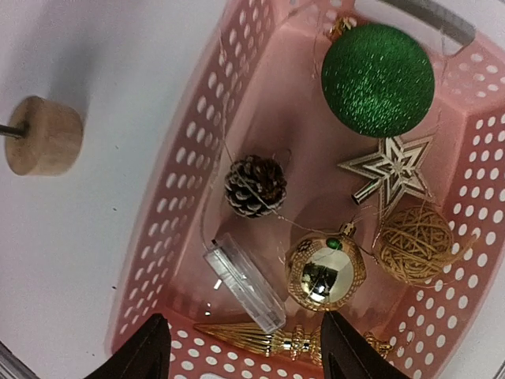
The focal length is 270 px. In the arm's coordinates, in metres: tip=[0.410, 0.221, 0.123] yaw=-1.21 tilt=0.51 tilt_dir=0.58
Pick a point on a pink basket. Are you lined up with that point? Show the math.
Pink basket: at (185, 205)
Going straight down, the gripper lands at: (263, 261)
Gap right in the image ≈ -0.051 m
Gap up in the image ≈ 0.045 m
Image right, in the arm's axes = (cos(yaw), sin(yaw)) = (cos(-1.21), sin(-1.21)) = (0.353, -0.936)
Image up, in the arm's axes = (-sin(yaw), cos(yaw)) = (0.936, 0.353)
Move = gap right × image right + gap up × image up = -0.051 × (0.353, -0.936) + 0.045 × (0.936, 0.353) = (0.024, 0.064) m
Target = tip + move = (0.410, 0.221) + (0.024, 0.064) = (0.434, 0.285) m
Length of the move = √(0.024² + 0.064²) = 0.068 m
Lined up (within 0.02 m)? 0.068 ≥ 0.02, so no
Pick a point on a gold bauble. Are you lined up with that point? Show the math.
Gold bauble: at (323, 273)
Going straight down, the gripper lands at: (263, 261)
Gap right in the image ≈ 0.040 m
Gap up in the image ≈ 0.002 m
Image right, in the arm's axes = (cos(yaw), sin(yaw)) = (cos(-1.21), sin(-1.21)) = (0.353, -0.936)
Image up, in the arm's axes = (-sin(yaw), cos(yaw)) = (0.936, 0.353)
Move = gap right × image right + gap up × image up = 0.040 × (0.353, -0.936) + 0.002 × (0.936, 0.353) = (0.016, -0.037) m
Target = tip + move = (0.410, 0.221) + (0.016, -0.037) = (0.426, 0.184) m
Length of the move = √(0.016² + (-0.037)²) = 0.040 m
Lined up (within 0.02 m)? 0.040 ≥ 0.02, so no
